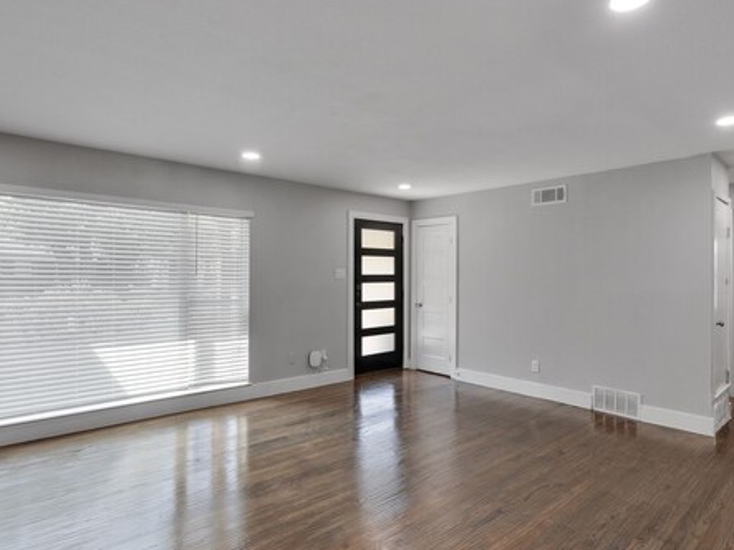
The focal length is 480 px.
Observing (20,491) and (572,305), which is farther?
(572,305)

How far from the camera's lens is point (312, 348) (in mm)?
6011

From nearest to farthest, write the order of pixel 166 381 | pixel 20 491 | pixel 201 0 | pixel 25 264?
pixel 201 0, pixel 20 491, pixel 25 264, pixel 166 381

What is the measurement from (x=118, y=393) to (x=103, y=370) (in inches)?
10.7

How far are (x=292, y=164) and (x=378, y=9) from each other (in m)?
3.01

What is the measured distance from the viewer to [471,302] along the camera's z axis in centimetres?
630

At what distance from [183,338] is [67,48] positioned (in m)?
3.15

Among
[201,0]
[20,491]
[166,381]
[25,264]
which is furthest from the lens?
[166,381]

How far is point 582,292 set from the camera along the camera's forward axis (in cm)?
518

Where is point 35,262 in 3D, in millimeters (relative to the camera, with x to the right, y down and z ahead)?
(-2771, -108, 4066)

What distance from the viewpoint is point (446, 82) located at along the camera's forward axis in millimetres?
2745

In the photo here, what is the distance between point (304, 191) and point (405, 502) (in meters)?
3.95

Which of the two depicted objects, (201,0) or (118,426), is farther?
(118,426)

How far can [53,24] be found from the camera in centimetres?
216

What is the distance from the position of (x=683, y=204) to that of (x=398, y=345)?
4031 millimetres

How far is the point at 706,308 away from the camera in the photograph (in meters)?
4.29

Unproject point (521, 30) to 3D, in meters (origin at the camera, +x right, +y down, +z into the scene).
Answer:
(0.69, -1.10, 2.16)

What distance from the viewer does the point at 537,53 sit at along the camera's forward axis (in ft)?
7.83

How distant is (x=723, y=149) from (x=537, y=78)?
2541mm

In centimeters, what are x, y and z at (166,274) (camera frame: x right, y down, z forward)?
(-200, -1, 485)

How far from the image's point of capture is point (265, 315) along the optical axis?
5594 mm

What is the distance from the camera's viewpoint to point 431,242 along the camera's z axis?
6.90m
